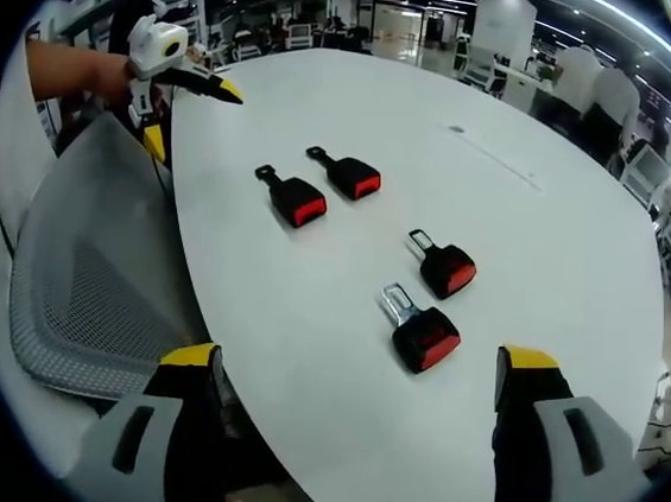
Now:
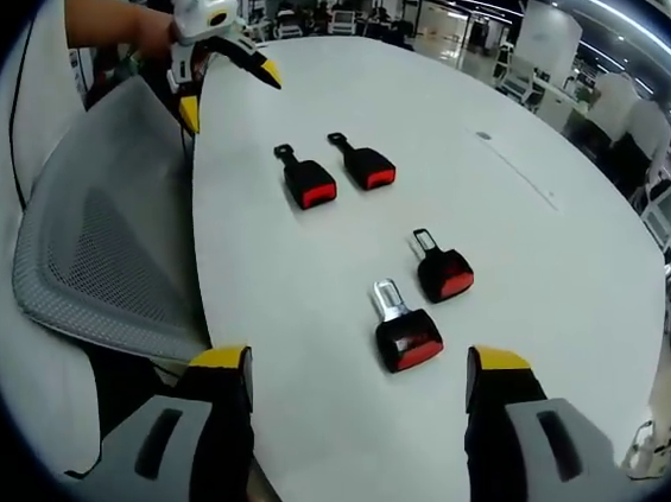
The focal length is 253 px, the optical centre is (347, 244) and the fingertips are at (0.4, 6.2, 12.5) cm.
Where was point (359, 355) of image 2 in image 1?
[378, 361]
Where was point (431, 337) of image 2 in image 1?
[448, 332]
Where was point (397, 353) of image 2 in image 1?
[419, 354]
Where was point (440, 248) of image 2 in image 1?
[437, 246]
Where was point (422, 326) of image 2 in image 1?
[437, 324]
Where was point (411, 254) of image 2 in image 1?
[410, 255]
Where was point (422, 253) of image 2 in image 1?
[421, 253]
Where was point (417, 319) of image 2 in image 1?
[431, 318]
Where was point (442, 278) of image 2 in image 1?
[446, 274]
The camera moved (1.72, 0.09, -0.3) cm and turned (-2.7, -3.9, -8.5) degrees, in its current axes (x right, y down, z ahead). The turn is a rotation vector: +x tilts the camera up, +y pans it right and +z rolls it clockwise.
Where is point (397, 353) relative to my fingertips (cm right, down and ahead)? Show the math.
Same point in image 1: (419, 354)
Lens distortion: small
Corrected for the turn = (419, 354) rotated by (2.7, 3.9, 8.5) degrees = (420, 353)
Disparity in x = 420 − 397 = 23 px
Pixels from centre = 420 − 347 = 73 px
Depth = (focal length × move right − pixels from centre × move ahead) / disparity = (253 × 1.72 − 73 × (-0.3)) / 23 = (435.16 − (-21.9)) / 23 = 457.06 / 23 = 19.9 cm
Right of the camera ≈ 4.3 cm
Down from the camera ≈ 9.3 cm
From the fingertips = (right, down, depth) − fingertips = (4.3, 9.3, 19.9) − (0.4, 6.2, 12.5) = (3.9, 3.1, 7.4) cm
Between the fingers? no
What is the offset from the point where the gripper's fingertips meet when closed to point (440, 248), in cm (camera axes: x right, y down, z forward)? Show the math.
Same point in image 1: (437, 246)
Lens distortion: small
Corrected for the turn = (437, 246) rotated by (2.7, 3.9, 8.5) degrees = (456, 249)
Disparity in x = 456 − 440 = 16 px
Pixels from centre = 456 − 347 = 109 px
Depth = (focal length × move right − pixels from centre × move ahead) / disparity = (253 × 1.72 − 109 × (-0.3)) / 16 = (435.16 − (-32.7)) / 16 = 467.86 / 16 = 29.2 cm
Right of the camera ≈ 11.2 cm
Down from the camera ≈ 0.5 cm
From the fingertips = (right, down, depth) − fingertips = (11.2, 0.5, 29.2) − (0.4, 6.2, 12.5) = (10.8, -5.7, 16.7) cm
Between the fingers? no
